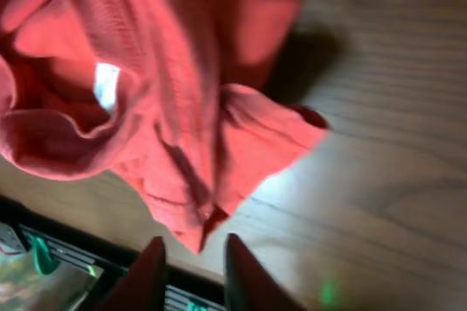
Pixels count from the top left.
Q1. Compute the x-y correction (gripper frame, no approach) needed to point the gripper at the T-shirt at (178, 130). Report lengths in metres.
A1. left by 0.007 m, up by 0.028 m

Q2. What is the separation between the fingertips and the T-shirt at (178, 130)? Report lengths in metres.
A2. around 0.058 m

